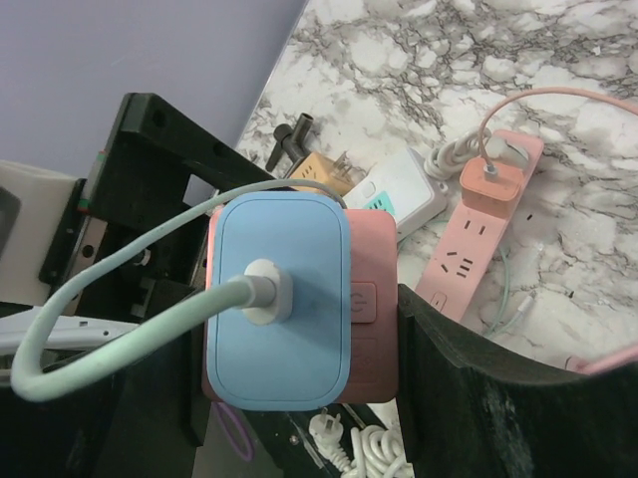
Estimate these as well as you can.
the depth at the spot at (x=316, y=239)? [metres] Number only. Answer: 0.095
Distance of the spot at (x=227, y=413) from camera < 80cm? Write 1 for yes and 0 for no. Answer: 1
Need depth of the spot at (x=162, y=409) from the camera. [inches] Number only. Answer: 3.5
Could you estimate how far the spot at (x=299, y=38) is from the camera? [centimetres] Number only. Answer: 63.4
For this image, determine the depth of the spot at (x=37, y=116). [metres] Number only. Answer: 0.558
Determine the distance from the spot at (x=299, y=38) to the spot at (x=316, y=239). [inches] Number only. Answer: 25.0
